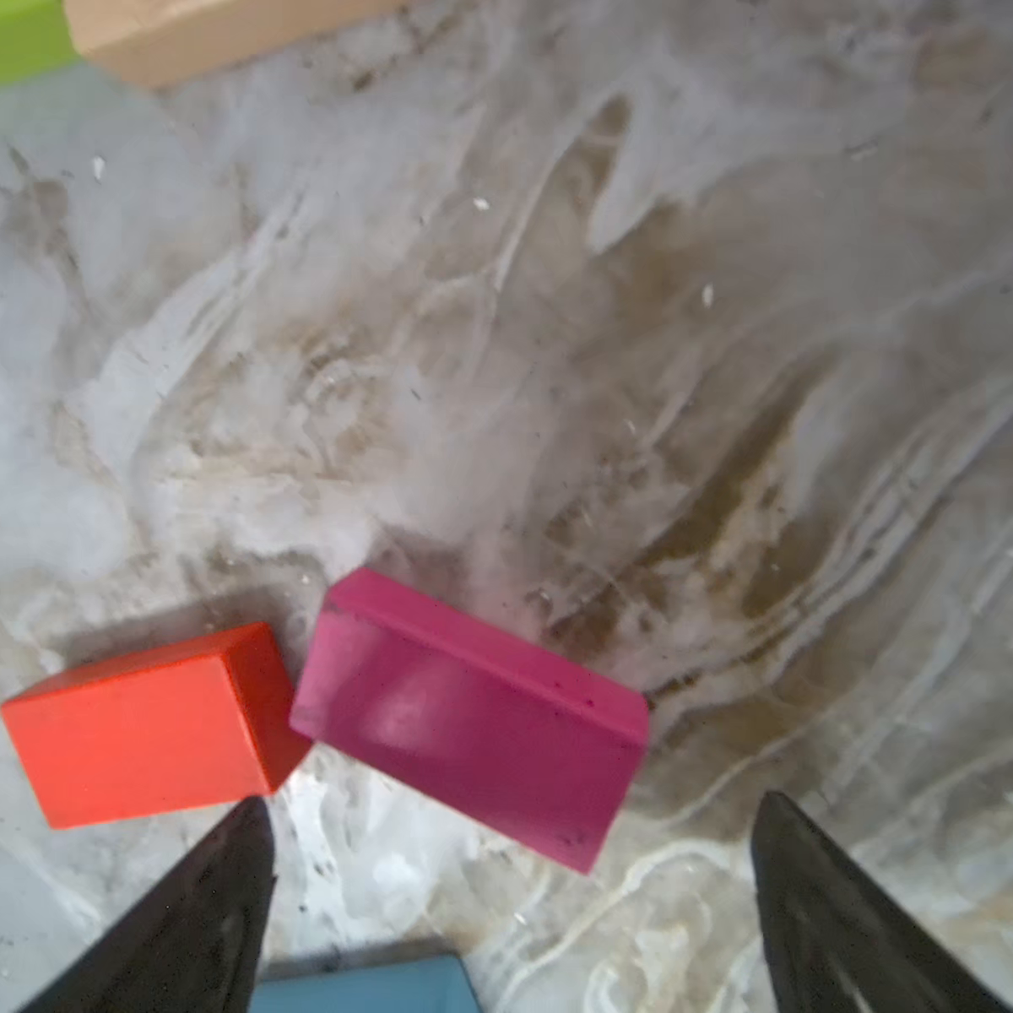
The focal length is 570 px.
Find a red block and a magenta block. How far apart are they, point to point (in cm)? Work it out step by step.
Red block: pixel (147, 733), depth ≈ 11.4 cm
Magenta block: pixel (473, 715), depth ≈ 9.5 cm
Difference in the image plane ≈ 6.7 cm
Depth difference = 11.4 - 9.5 = 1.9 cm
Straight-line distance = √(difference in the image plane² + depth difference²) = √(6.7² + 1.9²) = 7.0 cm
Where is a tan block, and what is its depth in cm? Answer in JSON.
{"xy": [158, 44], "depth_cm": 9.0}
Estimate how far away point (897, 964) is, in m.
0.06
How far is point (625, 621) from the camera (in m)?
0.10
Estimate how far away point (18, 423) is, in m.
0.12
